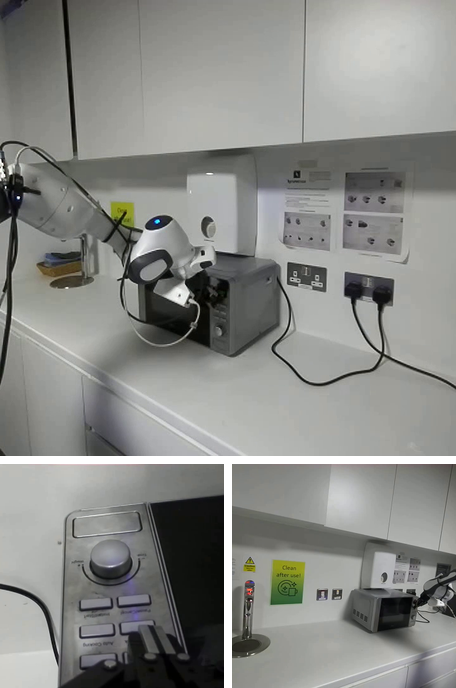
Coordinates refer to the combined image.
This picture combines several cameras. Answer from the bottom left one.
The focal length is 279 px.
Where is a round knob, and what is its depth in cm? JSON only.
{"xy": [110, 558], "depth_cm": 20.6}
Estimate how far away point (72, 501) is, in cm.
27.0
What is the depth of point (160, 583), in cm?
20.2
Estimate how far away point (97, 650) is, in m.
0.177
